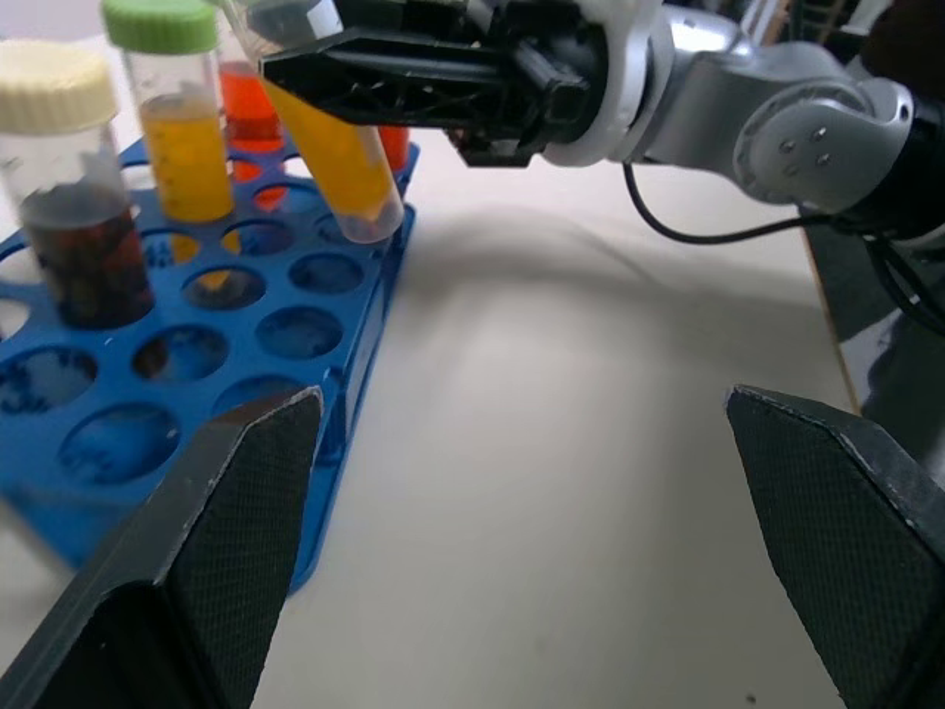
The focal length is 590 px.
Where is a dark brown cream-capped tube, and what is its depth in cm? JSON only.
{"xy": [67, 191], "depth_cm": 15.3}
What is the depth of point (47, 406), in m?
0.176
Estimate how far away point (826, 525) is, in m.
0.074
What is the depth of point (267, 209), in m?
0.253
